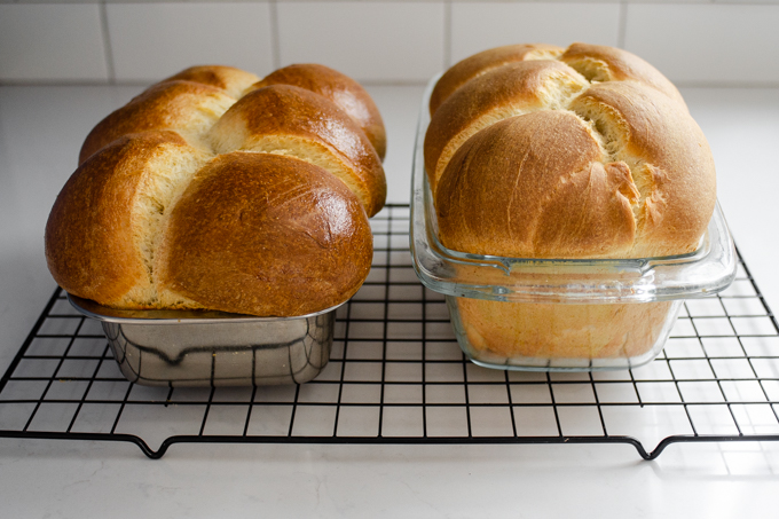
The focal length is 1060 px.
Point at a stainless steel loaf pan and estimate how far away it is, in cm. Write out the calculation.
Position in the image: (214, 345)
Edge pixels: (70, 301), (329, 352)
Size in the image = sqrt((329 - 70)^2 + (352 - 301)^2) = 264 px
True size ≈ 11.2 cm
Distance = focal length * true size / size in the image = 1060 * 11.2 / 264 = 45.0 cm
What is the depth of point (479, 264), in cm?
43.5
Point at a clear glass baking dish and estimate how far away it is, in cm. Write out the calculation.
Position in the image: (561, 293)
Edge pixels: (415, 268), (724, 289)
Size in the image = sqrt((724 - 415)^2 + (289 - 268)^2) = 310 px
True size ≈ 13.1 cm
Distance = focal length * true size / size in the image = 1060 * 13.1 / 310 = 44.8 cm
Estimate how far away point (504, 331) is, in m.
0.46
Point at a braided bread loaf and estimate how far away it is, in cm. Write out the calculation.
Position in the image: (225, 195)
Edge pixels: (46, 241), (383, 151)
Size in the image = sqrt((383 - 46)^2 + (241 - 151)^2) = 349 px
True size ≈ 14.8 cm
Distance = focal length * true size / size in the image = 1060 * 14.8 / 349 = 45.0 cm
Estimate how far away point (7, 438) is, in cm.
45.0
